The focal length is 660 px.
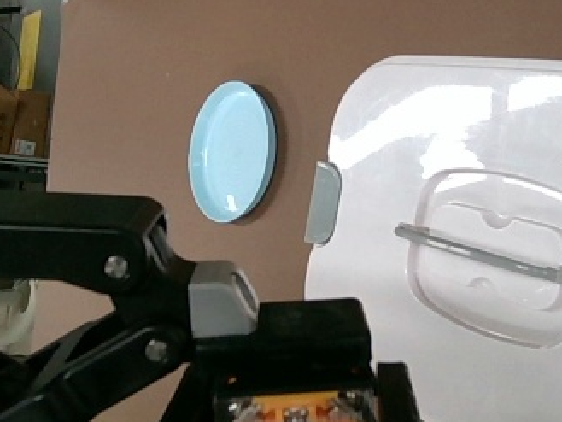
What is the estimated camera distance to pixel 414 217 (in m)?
0.440

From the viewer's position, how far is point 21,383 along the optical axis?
0.425 feet

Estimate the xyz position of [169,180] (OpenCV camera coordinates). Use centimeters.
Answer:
(-16.5, -4.8, 101.3)

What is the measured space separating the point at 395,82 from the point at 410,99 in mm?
20

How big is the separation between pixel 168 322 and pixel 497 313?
1.006 feet

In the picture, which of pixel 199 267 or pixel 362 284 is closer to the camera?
pixel 199 267

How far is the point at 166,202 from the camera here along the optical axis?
1018 millimetres

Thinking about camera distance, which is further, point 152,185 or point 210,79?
point 152,185

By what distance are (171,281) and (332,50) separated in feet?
2.149

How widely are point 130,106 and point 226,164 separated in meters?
0.334

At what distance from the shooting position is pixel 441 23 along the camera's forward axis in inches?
24.47

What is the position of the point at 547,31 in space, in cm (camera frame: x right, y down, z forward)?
(22.6, -15.1, 53.1)

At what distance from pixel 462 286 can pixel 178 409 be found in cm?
29.9

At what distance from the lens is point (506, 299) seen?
1.262 feet

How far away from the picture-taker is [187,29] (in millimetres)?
1003

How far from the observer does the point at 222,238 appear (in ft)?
2.941

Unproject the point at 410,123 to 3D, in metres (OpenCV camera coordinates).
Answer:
(0.089, -0.060, 0.445)

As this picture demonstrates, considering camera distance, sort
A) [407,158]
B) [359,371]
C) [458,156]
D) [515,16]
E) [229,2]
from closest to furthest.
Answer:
[359,371] → [458,156] → [407,158] → [515,16] → [229,2]

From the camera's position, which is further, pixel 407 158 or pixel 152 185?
pixel 152 185

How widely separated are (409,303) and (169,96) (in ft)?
2.245

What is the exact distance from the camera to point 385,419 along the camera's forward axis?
0.437 ft

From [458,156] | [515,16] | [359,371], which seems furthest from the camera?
[515,16]

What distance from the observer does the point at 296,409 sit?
13.0cm
